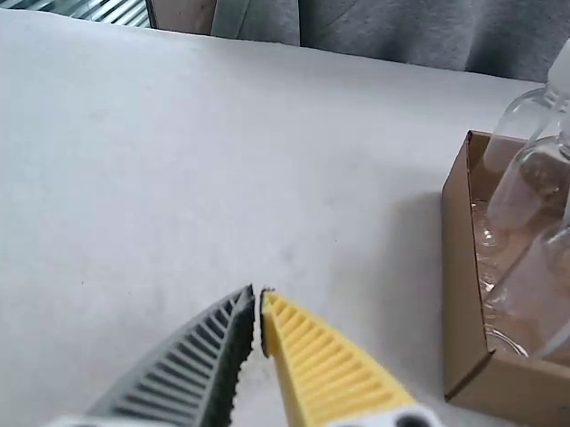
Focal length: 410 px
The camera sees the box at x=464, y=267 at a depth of 21.7 centimetres.
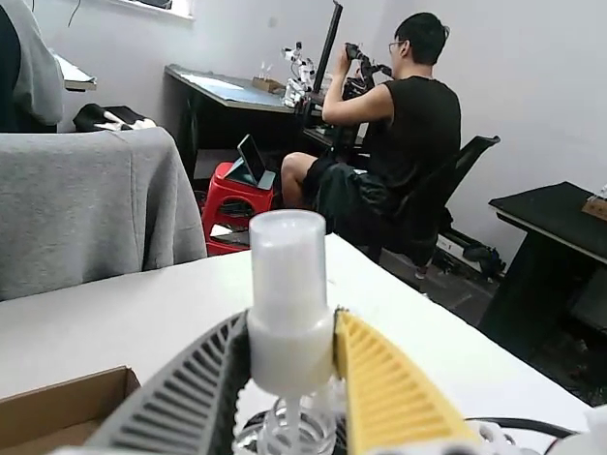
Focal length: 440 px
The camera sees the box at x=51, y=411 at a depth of 37.3 centimetres.
